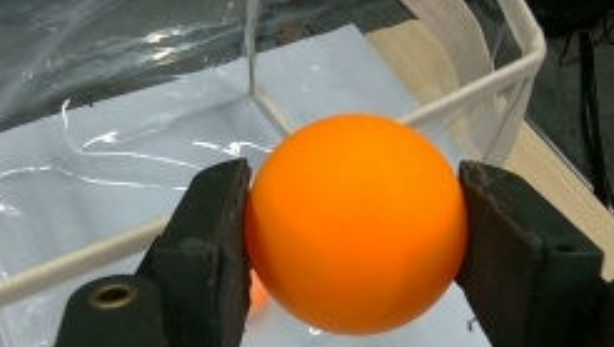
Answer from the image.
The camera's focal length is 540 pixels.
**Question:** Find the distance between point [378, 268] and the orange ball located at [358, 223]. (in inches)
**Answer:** Approximately 0.3 inches

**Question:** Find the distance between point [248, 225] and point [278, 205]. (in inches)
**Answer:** Approximately 0.3 inches

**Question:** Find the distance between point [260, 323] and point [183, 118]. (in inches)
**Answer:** Approximately 6.6 inches

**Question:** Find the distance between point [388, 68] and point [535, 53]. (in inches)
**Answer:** Approximately 11.4 inches

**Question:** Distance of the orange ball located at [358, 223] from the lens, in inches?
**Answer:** Approximately 3.1 inches

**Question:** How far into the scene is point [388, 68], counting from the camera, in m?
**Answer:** Approximately 0.481 meters

